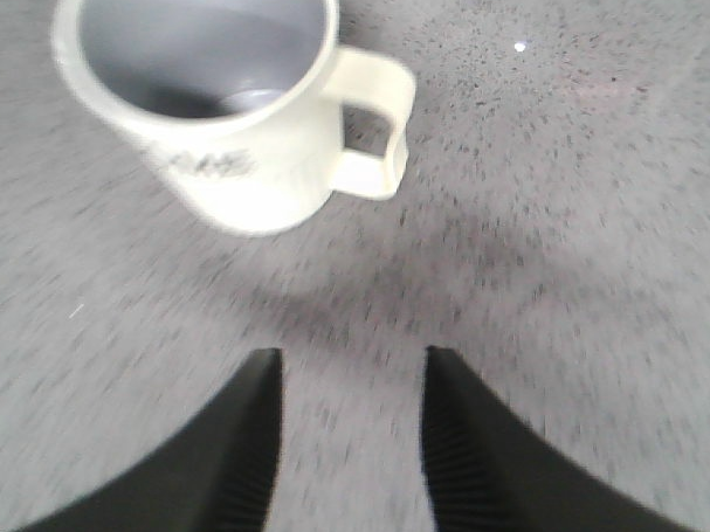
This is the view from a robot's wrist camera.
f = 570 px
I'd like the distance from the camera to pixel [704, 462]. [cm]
approx. 22.2 cm
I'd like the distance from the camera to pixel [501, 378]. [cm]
approx. 23.3 cm
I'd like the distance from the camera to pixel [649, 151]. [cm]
approx. 26.0 cm
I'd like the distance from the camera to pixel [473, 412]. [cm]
approx. 8.4 cm
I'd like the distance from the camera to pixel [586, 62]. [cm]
approx. 27.4 cm
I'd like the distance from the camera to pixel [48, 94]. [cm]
approx. 27.1 cm
